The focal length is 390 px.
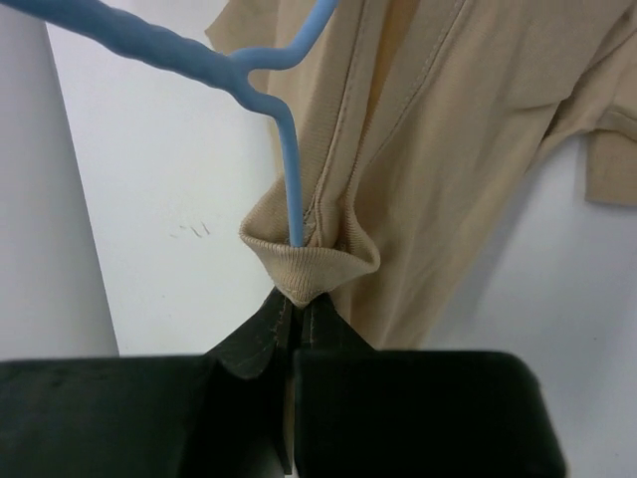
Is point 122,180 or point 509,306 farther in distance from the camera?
point 122,180

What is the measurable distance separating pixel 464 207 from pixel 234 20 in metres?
0.208

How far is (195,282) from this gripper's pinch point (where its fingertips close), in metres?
0.322

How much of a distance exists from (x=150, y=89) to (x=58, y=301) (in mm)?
376

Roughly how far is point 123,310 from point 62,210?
164 mm

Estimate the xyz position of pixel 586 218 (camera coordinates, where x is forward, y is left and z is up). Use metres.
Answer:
(0.215, -0.147, 0.012)

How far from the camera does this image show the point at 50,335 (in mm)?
571

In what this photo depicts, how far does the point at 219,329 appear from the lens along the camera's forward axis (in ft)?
1.451

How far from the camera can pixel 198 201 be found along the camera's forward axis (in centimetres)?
39.3

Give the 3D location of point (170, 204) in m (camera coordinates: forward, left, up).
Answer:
(0.419, 0.163, 0.037)

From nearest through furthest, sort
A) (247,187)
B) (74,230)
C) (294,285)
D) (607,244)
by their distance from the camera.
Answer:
(294,285), (607,244), (247,187), (74,230)

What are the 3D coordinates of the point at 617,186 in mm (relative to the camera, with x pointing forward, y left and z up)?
(195, -149, 27)

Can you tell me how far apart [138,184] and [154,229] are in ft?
0.175

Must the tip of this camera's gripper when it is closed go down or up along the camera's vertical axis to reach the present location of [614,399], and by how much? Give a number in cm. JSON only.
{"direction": "down", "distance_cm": 8.0}

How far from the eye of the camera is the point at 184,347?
49.8cm

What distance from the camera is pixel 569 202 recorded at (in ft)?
0.712

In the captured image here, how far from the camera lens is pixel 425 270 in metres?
0.257

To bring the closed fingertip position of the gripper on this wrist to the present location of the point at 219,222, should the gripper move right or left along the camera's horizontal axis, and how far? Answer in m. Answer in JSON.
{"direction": "left", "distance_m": 0.095}

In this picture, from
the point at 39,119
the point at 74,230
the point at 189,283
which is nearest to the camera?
the point at 189,283

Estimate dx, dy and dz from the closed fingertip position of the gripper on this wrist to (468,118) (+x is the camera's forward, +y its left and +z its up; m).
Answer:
(0.058, -0.085, 0.083)

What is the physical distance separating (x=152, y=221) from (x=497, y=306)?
371 millimetres

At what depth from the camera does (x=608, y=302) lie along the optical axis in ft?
0.727

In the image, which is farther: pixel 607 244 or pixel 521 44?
pixel 607 244

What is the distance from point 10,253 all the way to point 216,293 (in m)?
0.308

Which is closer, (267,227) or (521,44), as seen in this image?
(267,227)

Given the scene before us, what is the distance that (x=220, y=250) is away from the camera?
0.398 meters

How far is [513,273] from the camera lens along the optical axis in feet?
0.807
